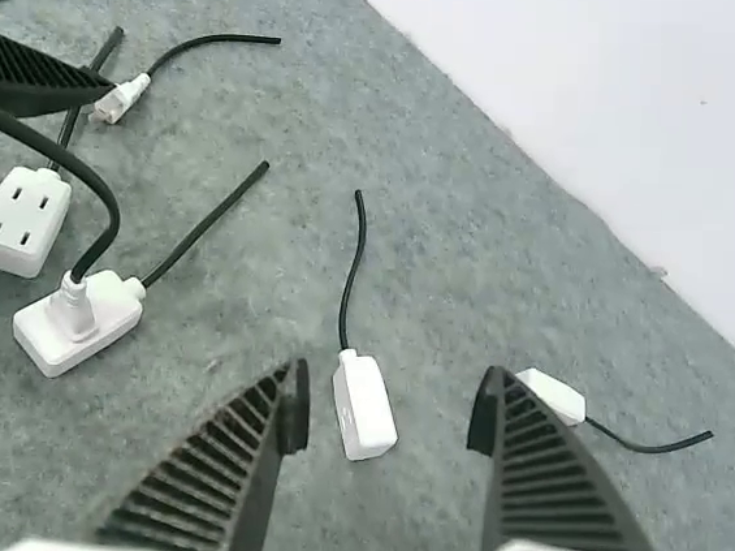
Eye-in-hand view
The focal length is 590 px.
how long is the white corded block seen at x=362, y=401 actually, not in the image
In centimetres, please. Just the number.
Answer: 5.8
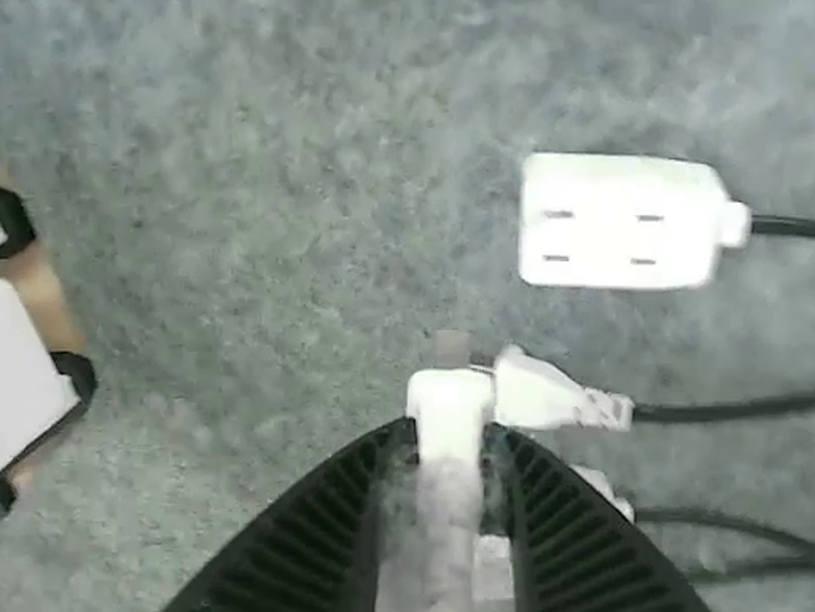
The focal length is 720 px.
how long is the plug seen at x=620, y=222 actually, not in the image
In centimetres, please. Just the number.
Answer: 6.2
